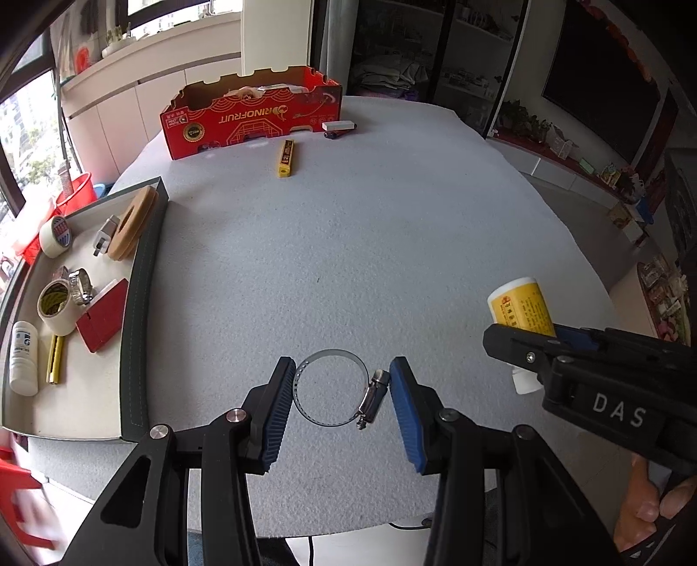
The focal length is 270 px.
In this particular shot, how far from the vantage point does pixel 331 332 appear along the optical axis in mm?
197

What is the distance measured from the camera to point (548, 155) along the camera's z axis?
1.367 metres

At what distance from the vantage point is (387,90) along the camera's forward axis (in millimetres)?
874

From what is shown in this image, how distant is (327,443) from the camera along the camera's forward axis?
15.4cm

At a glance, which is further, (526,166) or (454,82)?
(526,166)

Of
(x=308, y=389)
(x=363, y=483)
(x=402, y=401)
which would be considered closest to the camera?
(x=402, y=401)

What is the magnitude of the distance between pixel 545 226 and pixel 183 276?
0.480m

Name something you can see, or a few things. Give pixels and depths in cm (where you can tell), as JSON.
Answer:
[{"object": "worktop", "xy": [370, 244], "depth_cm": 25.0}, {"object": "metal hose clamp", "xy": [331, 388], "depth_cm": 17.5}, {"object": "yellow cutter", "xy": [285, 158], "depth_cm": 31.5}, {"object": "white plug", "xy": [107, 235]}, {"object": "tan disc", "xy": [133, 222], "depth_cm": 17.6}, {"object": "small white block", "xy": [339, 125], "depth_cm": 37.1}]

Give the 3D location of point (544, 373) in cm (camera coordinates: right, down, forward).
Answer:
(8.0, 3.0, 8.0)

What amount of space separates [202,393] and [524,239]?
0.390 metres

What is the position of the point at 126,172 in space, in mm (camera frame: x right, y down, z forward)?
(-374, -217, 314)

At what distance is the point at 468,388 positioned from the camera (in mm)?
180

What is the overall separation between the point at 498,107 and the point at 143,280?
1843 millimetres

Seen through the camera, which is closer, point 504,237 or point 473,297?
point 473,297

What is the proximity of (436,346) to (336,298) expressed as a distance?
8.8 centimetres

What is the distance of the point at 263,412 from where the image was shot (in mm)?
77

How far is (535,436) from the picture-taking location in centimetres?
5.7

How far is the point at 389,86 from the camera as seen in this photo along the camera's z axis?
866 mm
